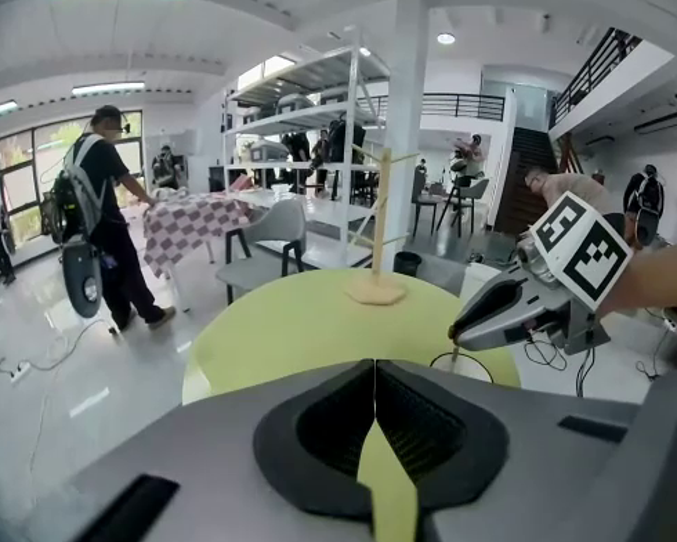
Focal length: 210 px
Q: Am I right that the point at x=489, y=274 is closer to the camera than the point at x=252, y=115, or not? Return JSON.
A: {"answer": true}
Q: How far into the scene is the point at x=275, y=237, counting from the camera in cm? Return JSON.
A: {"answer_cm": 138}
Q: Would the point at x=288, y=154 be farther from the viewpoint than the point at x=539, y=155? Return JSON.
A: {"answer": false}
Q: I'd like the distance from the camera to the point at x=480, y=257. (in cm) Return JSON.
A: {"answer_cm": 156}
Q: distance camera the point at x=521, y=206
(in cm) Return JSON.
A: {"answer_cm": 277}
